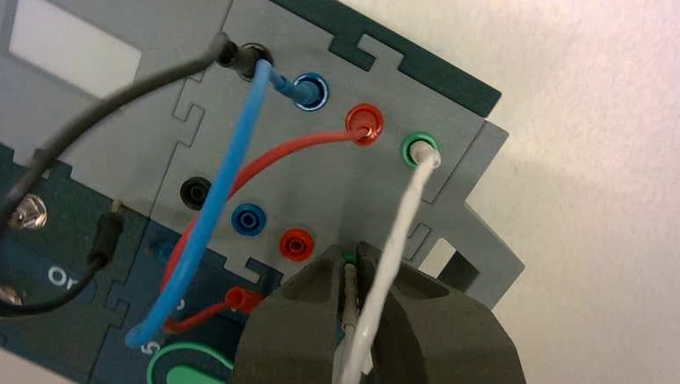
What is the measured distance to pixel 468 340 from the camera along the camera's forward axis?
73mm

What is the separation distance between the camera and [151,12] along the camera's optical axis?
5.20 inches

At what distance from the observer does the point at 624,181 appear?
14.9 centimetres

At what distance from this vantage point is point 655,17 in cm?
13.3

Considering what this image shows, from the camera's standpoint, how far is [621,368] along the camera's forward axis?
17.3 centimetres

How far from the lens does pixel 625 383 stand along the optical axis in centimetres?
17.5

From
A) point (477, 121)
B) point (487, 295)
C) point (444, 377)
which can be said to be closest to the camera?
point (444, 377)

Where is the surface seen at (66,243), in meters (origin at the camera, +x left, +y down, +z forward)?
(0.122, 0.023, 0.161)

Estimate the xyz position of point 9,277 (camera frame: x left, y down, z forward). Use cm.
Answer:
(15.5, 4.0, 16.8)

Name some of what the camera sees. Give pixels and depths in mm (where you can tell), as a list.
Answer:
- green socket [420,149]: 136 mm
- white wire [398,236]

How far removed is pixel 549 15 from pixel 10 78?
8.11 inches

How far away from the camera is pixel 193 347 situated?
5.81 inches

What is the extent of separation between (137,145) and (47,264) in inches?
3.00

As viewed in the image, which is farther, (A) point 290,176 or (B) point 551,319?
(B) point 551,319

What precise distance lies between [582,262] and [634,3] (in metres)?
0.10

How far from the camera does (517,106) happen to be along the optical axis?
144mm

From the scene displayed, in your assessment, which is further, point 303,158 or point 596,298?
point 596,298

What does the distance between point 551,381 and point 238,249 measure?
0.16 metres
